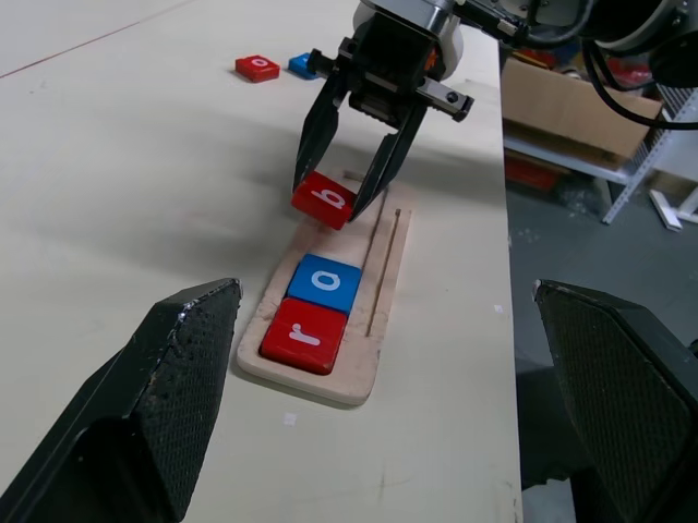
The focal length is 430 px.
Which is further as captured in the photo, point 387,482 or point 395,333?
point 395,333

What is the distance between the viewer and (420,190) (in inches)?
12.56

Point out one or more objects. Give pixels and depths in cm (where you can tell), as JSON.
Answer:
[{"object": "wooden tray", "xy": [365, 326], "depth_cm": 21.2}, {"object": "apparently blue tile", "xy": [303, 65]}]

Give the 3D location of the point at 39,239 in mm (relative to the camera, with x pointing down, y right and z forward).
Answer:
(-12, -160, 219)

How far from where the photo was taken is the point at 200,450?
0.249ft

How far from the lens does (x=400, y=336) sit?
0.216 metres

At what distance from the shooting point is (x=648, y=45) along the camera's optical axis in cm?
27.8

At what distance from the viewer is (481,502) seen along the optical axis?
16.7 cm

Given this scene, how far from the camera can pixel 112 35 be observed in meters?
0.420

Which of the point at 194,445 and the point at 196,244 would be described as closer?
the point at 194,445

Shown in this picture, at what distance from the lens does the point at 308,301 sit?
8.27 inches

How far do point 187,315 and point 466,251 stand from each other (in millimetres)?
228

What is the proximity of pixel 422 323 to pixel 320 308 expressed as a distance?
2.19 inches

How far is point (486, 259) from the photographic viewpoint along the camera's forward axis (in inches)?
10.78

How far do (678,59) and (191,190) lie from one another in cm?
32.4

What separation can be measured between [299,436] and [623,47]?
0.313 m

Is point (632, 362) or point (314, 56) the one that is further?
point (314, 56)

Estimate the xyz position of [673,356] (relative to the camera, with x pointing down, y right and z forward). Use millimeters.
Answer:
(14, 49, 65)
